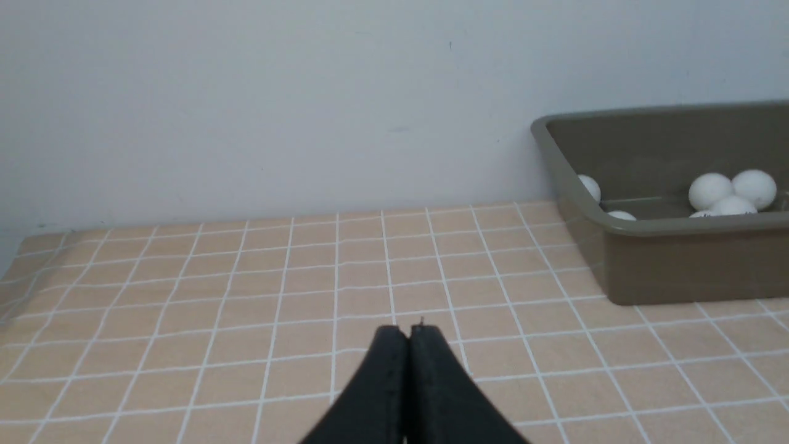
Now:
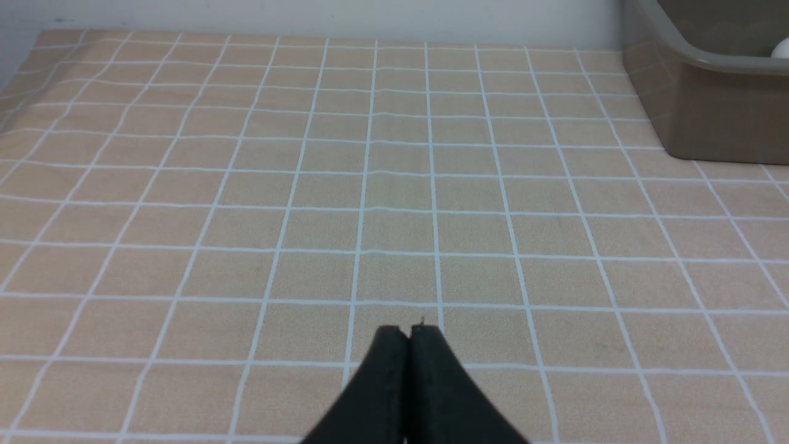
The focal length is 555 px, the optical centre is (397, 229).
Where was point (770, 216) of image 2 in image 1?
[710, 356]
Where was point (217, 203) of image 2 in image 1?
[192, 404]
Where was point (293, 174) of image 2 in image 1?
[265, 362]
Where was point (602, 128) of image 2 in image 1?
[548, 281]
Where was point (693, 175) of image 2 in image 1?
[635, 320]
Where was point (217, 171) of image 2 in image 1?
[192, 368]
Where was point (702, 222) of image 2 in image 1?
[649, 369]
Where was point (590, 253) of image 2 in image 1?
[550, 415]
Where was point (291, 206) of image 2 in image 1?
[264, 398]
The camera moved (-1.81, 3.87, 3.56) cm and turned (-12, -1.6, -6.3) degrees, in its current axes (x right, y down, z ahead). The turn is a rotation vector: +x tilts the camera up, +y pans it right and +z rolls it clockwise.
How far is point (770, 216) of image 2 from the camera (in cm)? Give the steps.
Same point in image 1: (710, 356)
Lens distortion: small
With the camera's turn undone = (710, 356) rotated by (12, 1.6, 6.3) degrees = (711, 272)
Parallax in x = 711 − 770 = -59 px
Pixels from centre = 711 − 397 = 314 px
Depth = (focal length × move right − pixels from centre × move ahead) ÷ parallax = (555 × (-1.81) − 314 × 3.56) ÷ (-59) = (-1004.55 − 1117.84) ÷ (-59) = -2122.39 ÷ (-59) = 36.0 cm
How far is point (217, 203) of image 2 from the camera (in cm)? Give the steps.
Same point in image 1: (192, 404)
Lens distortion: small
With the camera's turn undone = (192, 404) rotated by (12, 1.6, 6.3) degrees = (206, 260)
Parallax in y = 260 − 203 = 57 px
Pixels from centre = 260 − 229 = 31 px
Depth = (focal length × move down − pixels from centre × move ahead) ÷ parallax = (555 × 3.87 − 31 × 3.56) ÷ 57 = (2147.85 − 110.36) ÷ 57 = 2037.49 ÷ 57 = 35.7 cm
